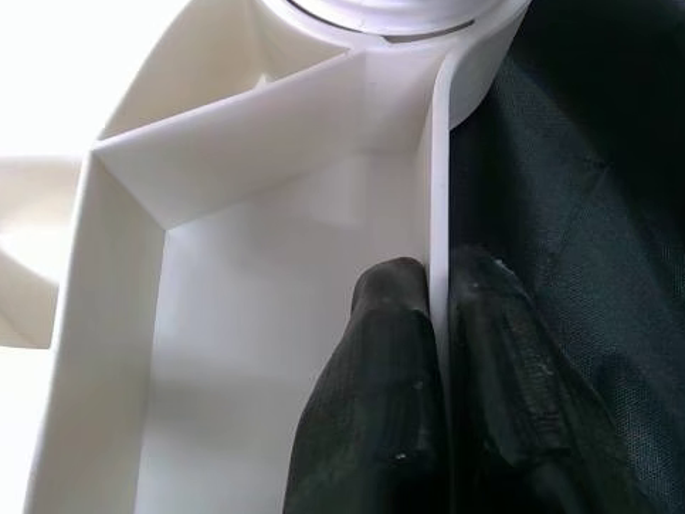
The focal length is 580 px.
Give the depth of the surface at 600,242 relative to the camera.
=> The surface at 600,242 appears at a camera distance of 12.2 centimetres.
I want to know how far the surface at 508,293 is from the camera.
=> Looking through the camera, the surface at 508,293 is about 7.2 centimetres away.
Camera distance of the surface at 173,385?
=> Seen from the camera, the surface at 173,385 lies at a depth of 12.2 centimetres.
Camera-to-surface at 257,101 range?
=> The surface at 257,101 has a depth from the camera of 10.7 centimetres.
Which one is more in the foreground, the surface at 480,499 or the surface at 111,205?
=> Between the surface at 480,499 and the surface at 111,205, the lens is nearest to the surface at 480,499.
